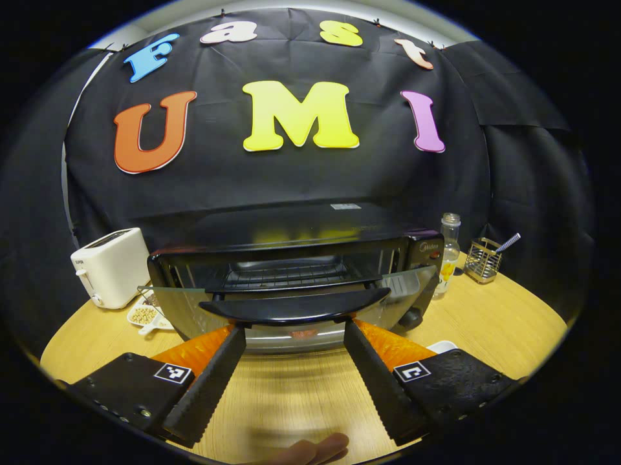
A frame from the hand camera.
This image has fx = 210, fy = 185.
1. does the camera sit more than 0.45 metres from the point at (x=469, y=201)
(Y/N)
Y
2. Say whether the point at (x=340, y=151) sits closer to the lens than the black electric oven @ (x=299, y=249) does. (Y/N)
N
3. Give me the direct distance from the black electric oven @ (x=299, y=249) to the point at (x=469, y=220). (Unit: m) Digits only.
0.911
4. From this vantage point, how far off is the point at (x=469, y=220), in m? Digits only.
0.727
